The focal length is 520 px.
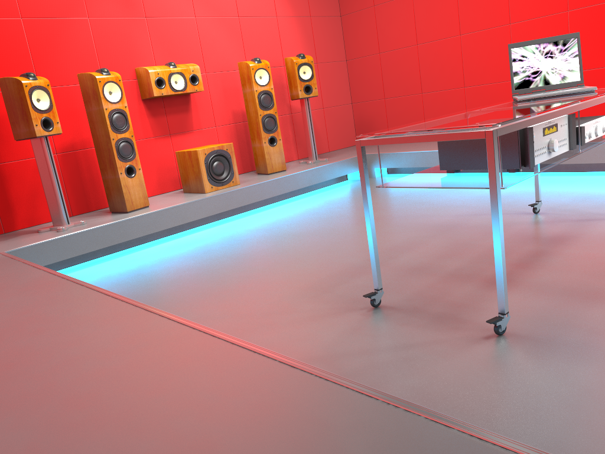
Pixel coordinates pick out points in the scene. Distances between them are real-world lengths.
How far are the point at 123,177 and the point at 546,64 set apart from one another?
2860 millimetres

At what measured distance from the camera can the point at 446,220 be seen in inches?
129

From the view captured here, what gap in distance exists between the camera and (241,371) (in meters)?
1.24

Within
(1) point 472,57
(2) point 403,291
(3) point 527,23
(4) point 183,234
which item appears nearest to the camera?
(2) point 403,291

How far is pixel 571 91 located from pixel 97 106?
3032 mm

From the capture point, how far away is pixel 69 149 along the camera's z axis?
13.5 feet

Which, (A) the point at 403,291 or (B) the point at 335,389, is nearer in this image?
(B) the point at 335,389

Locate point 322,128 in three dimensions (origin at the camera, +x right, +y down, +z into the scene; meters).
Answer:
(0.23, -1.13, 6.02)

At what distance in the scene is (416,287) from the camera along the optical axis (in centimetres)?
226

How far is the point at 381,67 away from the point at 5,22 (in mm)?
3707

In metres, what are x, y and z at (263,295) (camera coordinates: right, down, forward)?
(-0.18, 0.32, 2.46)

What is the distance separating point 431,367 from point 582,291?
778 millimetres

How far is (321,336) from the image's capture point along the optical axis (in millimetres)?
1938

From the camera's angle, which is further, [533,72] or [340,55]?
[340,55]

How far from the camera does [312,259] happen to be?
291 centimetres

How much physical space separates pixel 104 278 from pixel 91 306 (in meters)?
1.37

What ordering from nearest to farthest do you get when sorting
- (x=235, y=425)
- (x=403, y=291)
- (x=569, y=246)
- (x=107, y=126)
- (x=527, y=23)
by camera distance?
(x=235, y=425) → (x=403, y=291) → (x=569, y=246) → (x=107, y=126) → (x=527, y=23)

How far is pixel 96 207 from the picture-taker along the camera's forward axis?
429cm

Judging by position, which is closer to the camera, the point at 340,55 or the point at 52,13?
the point at 52,13

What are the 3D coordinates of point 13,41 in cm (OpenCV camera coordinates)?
(-210, -135, 381)

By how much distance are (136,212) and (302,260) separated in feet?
5.19

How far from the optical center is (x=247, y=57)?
5.23 m

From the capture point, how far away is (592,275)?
2.10 meters
